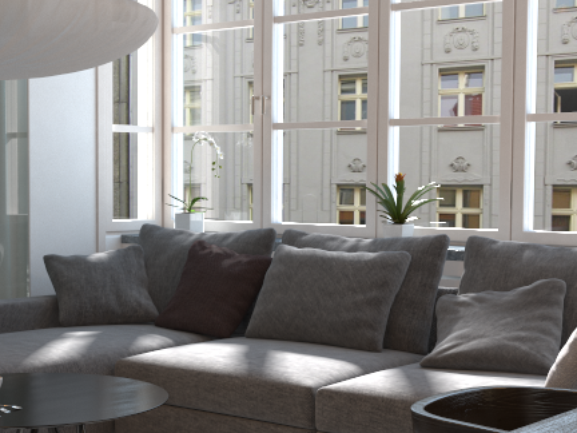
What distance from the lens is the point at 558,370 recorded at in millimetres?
3655

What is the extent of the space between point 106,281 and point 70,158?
2.75 feet

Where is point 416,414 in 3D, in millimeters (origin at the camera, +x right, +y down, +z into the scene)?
(235, 367, 2186)

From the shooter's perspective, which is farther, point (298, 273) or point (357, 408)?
point (298, 273)

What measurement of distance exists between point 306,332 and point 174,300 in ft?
2.47

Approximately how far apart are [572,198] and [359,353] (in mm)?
58239

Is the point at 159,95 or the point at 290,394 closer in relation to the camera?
the point at 290,394

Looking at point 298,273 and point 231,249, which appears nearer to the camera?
point 298,273

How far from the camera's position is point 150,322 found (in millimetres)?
5467

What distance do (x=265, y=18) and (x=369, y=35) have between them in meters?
0.64

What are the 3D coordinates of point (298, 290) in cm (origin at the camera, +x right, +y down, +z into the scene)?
(4, 31, 485)

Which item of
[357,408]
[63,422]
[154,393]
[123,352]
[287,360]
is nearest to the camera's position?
[63,422]

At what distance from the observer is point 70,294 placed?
5.28 metres

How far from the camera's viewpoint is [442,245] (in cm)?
476

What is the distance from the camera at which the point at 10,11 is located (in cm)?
329

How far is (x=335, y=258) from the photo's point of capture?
485 cm

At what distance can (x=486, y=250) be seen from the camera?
4.60 metres

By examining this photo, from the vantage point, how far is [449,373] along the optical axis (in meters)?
4.06

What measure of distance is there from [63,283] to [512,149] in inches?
82.1

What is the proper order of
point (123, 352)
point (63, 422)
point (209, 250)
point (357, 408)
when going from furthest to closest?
1. point (209, 250)
2. point (123, 352)
3. point (357, 408)
4. point (63, 422)

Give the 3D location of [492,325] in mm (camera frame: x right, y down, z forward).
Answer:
(718, 387, 4215)

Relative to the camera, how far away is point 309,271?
4877 millimetres

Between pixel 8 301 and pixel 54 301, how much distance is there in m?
0.24
